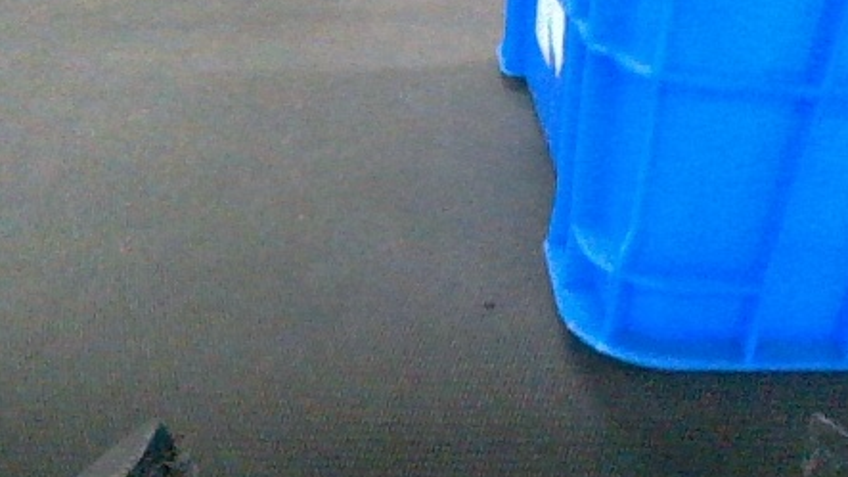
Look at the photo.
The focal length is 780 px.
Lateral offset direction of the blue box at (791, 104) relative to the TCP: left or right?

right

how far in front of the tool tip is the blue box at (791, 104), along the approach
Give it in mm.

109 millimetres

